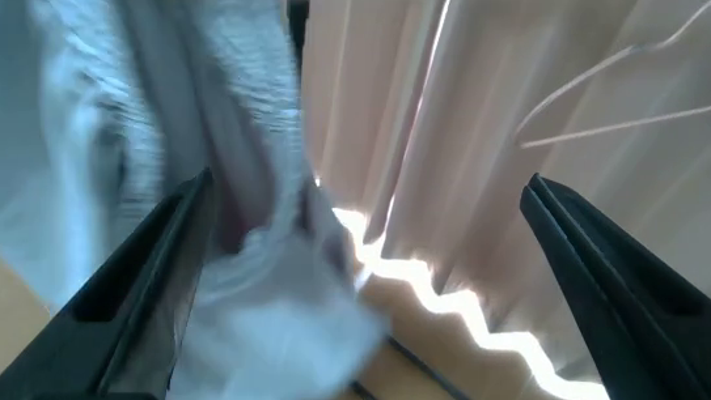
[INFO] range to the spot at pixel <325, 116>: 108 cm
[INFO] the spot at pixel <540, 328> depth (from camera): 110 cm
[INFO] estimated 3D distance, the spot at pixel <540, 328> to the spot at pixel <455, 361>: 24 cm
